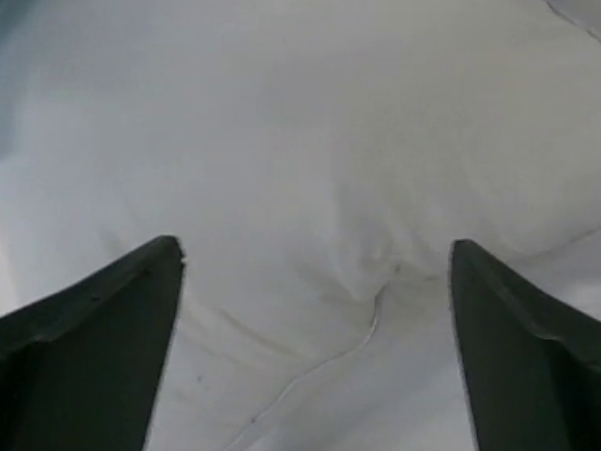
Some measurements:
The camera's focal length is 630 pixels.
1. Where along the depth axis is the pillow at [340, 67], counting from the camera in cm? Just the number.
21.8
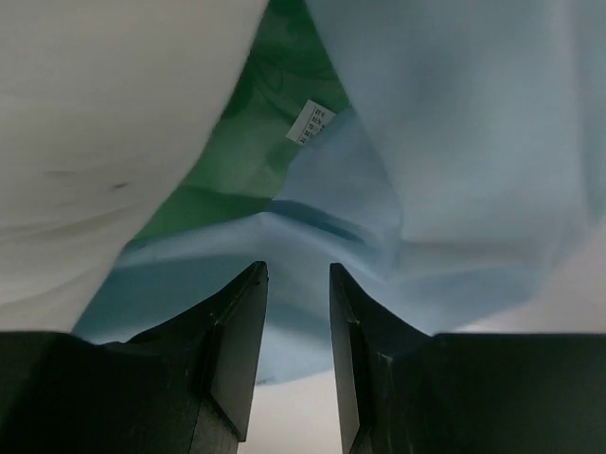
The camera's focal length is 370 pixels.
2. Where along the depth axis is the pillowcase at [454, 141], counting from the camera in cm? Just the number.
19.6
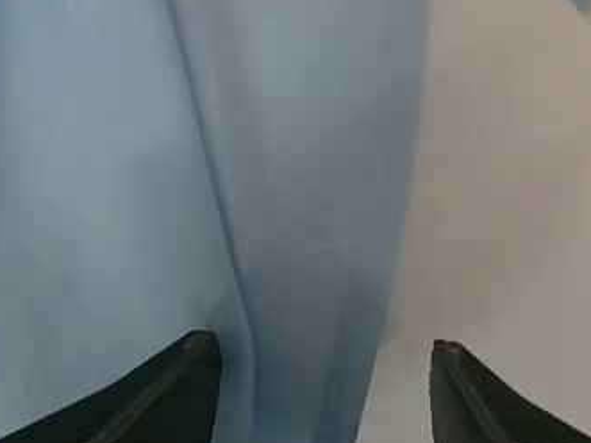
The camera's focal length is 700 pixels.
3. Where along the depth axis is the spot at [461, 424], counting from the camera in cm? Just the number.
10.7
